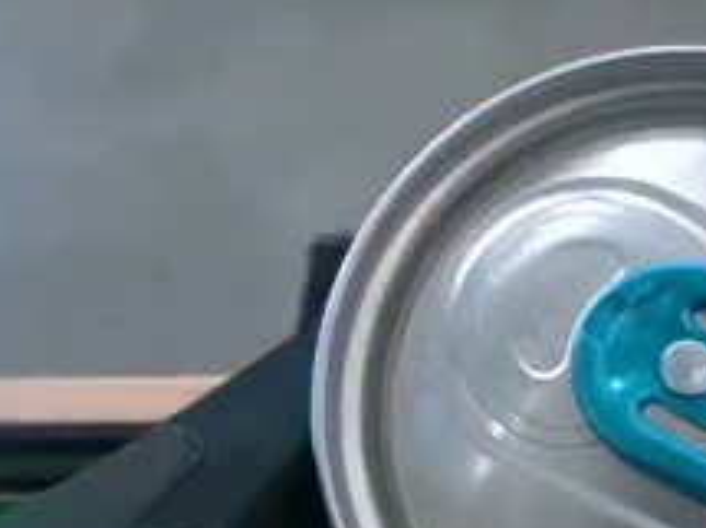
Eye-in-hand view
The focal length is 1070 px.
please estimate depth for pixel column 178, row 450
The range from the camera to pixel column 178, row 450 is 8cm.
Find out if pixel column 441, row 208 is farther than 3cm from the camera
yes
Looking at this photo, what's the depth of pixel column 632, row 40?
Pixel column 632, row 40 is at a depth of 149cm.
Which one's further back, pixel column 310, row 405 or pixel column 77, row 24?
Of pixel column 310, row 405 and pixel column 77, row 24, the more distant from the viewpoint is pixel column 77, row 24.
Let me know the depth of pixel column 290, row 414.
As far as I can tell, pixel column 290, row 414 is 8cm from the camera.
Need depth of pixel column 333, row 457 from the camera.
The image puts pixel column 333, row 457 at a depth of 7cm.
